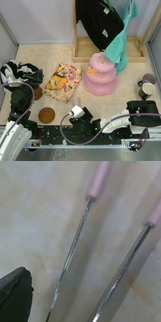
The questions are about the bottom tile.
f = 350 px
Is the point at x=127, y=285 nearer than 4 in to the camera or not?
no
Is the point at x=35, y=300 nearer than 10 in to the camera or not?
yes
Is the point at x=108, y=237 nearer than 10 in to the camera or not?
yes
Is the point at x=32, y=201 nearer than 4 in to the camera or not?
no
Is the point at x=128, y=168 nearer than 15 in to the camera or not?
yes
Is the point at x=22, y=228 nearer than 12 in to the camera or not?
yes
